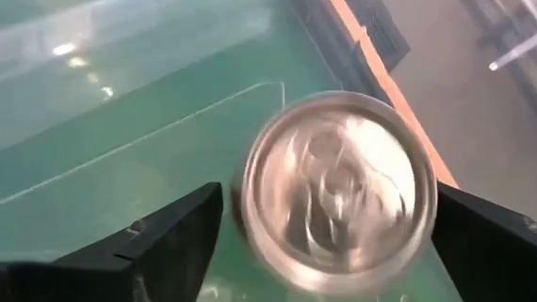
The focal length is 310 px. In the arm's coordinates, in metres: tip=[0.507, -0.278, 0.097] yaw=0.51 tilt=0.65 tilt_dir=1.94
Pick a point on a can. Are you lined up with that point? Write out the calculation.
Can: pixel (335, 195)
Going straight down, the gripper lands at: (331, 200)
Offset right in the picture: about -0.001 m
Offset up in the picture: about 0.000 m
Picture right, in the arm's axes = (cos(yaw), sin(yaw)) = (cos(0.51), sin(0.51)) = (0.873, 0.488)
Picture up, in the arm's axes = (-sin(yaw), cos(yaw)) = (-0.488, 0.873)
Move = offset right * picture right + offset up * picture up = -0.001 * (0.873, 0.488) + 0.000 * (-0.488, 0.873) = (-0.001, 0.000) m
New position = tip + move = (0.507, -0.278) + (-0.001, 0.000) = (0.506, -0.278) m
Distance to move = sqrt((-0.001)^2 + 0.000^2) = 0.001 m
Lined up (within 0.02 m)? 0.001 < 0.02, so yes
